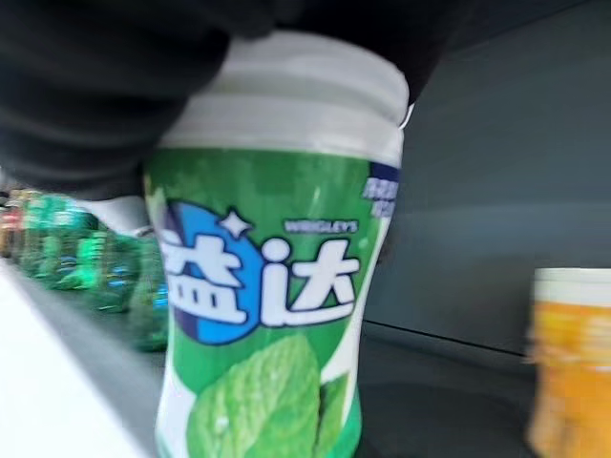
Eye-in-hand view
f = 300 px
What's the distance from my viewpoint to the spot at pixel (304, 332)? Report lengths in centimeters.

6.1 cm.

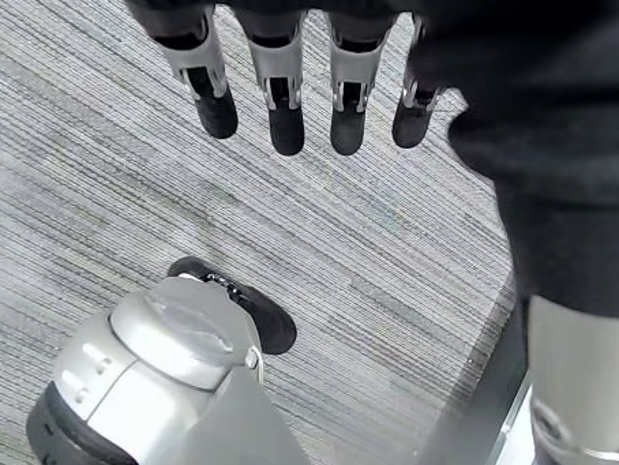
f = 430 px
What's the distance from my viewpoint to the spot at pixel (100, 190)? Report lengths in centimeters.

51.7 cm.

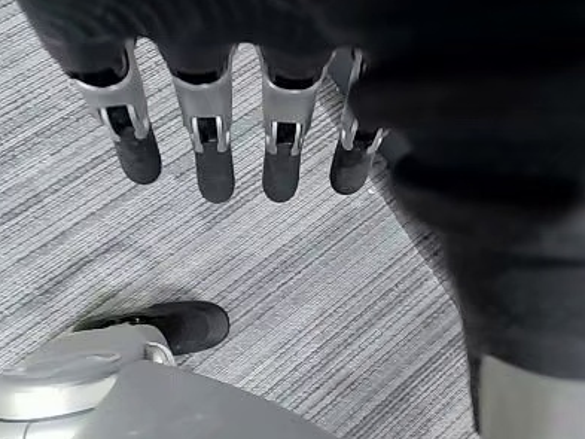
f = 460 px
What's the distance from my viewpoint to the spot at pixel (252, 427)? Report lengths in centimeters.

15.8 cm.

